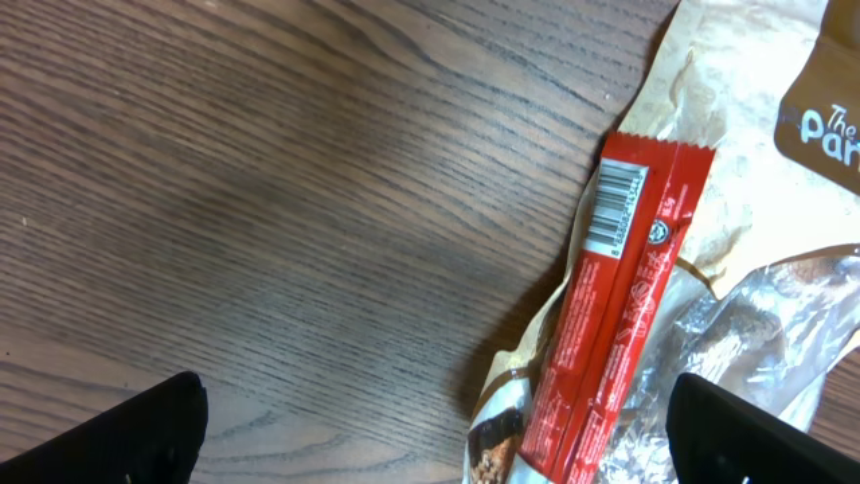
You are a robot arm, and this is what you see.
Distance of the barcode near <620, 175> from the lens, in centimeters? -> About 15.0 cm.
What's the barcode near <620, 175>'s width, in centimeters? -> About 1.3 cm.
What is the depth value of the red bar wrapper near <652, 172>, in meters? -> About 0.145 m.
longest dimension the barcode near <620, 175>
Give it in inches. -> About 1.3 in.
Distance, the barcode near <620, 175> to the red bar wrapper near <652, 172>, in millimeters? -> About 10 mm.
